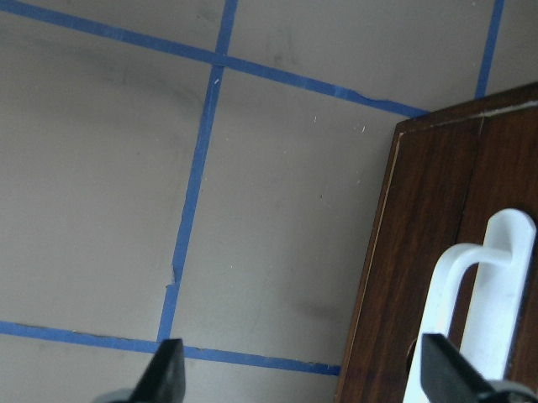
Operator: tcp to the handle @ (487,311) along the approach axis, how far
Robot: Around 29 millimeters
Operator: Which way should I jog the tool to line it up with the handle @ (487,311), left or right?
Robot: Right
